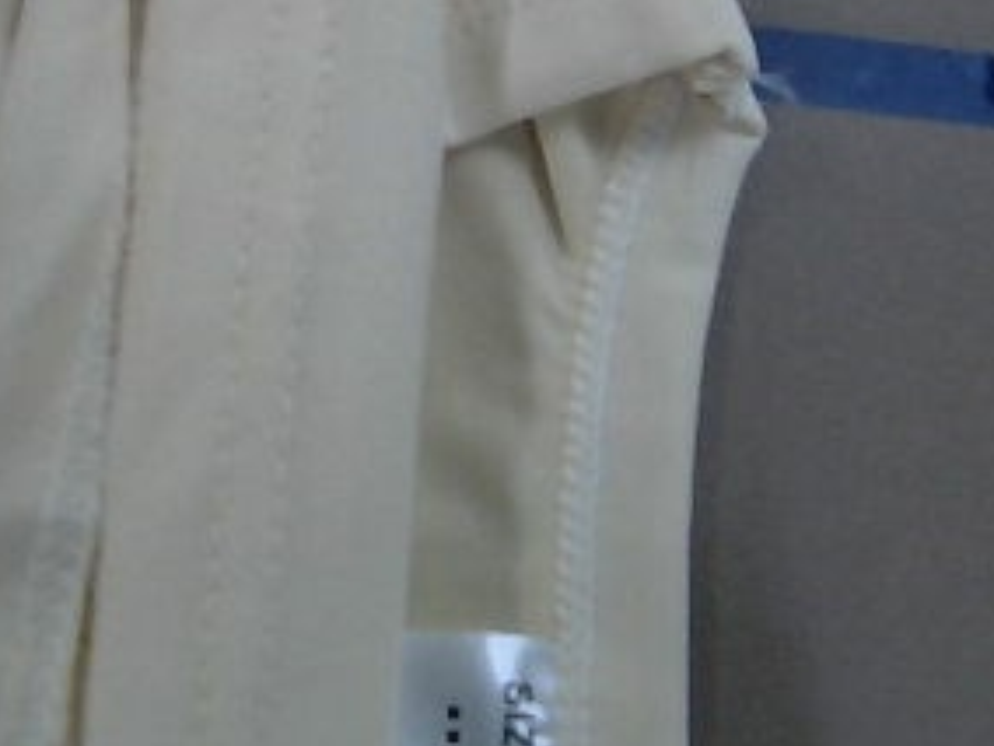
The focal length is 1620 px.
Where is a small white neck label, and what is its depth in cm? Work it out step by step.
Pixel: (477, 709)
Edge pixels: (395, 724), (553, 730)
Apparent span = √((553 - 395)² + (730 - 724)²) = 158 px
Physical span ≈ 1.7 cm
Distance = focal length · physical span / apparent span = 1620 · 1.7 / 158 = 17.4 cm
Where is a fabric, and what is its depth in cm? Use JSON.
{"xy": [26, 127], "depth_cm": 17.7}
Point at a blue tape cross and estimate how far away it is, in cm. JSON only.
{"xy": [810, 68], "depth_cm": 20.7}
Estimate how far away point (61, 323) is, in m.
0.173
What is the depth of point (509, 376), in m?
0.185
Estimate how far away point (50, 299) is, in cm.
17.4
